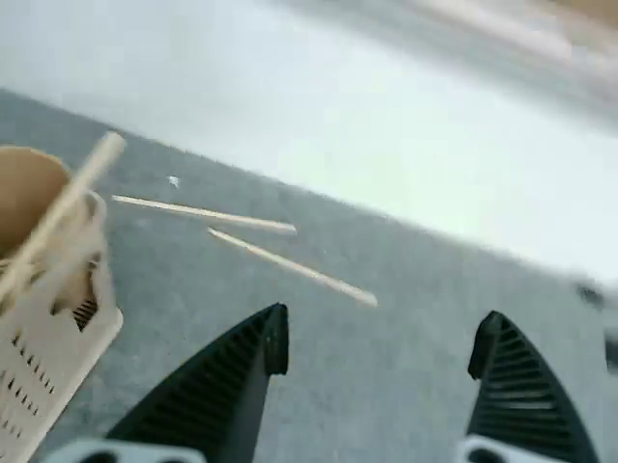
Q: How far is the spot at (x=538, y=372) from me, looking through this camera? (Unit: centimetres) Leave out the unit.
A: 9.5
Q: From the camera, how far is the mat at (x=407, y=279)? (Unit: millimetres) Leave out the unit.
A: 490
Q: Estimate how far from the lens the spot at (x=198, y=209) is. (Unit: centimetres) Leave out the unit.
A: 46.1
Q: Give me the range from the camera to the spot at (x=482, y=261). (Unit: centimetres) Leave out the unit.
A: 54.1
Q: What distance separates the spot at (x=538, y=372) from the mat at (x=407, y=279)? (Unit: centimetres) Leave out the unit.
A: 39.9
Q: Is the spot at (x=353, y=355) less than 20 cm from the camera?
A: no
